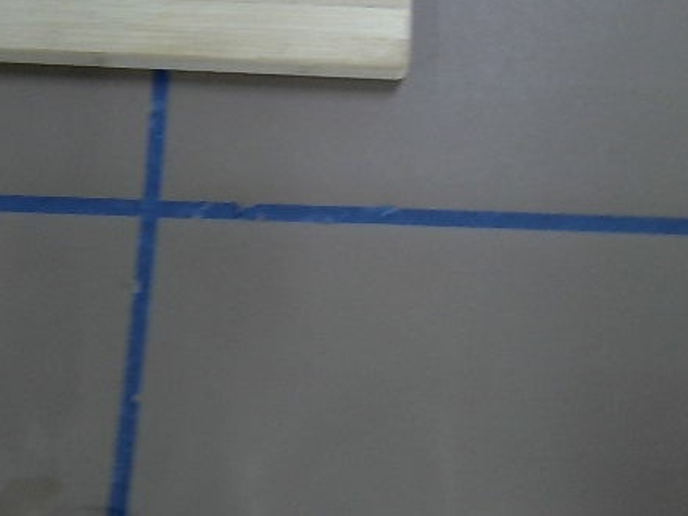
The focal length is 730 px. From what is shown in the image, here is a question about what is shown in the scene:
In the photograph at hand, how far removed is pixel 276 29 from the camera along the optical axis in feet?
1.345

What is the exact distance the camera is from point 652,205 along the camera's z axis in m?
0.420

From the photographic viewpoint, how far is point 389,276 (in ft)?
1.323

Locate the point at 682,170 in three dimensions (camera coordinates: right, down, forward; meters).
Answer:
(0.192, -0.050, 0.425)

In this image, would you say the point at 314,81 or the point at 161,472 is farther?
the point at 314,81

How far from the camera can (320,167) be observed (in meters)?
0.413

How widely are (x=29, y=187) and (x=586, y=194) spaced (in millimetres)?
315

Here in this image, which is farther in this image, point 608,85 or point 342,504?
point 608,85

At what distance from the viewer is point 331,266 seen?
0.402 m

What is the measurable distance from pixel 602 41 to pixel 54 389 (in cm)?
37.0

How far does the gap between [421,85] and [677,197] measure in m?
0.158

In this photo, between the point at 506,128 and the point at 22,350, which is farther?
the point at 506,128

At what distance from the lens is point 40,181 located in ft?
1.320

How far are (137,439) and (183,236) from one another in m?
0.111

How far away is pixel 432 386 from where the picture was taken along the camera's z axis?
393mm

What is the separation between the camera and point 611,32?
0.440m

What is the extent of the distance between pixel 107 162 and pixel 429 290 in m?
0.195

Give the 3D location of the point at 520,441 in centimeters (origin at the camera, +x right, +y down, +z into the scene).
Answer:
(9.2, 9.6, 39.0)

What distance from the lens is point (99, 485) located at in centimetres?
37.3

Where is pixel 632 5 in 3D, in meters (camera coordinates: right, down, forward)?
(0.173, -0.152, 0.444)

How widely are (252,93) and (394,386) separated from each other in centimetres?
18.5
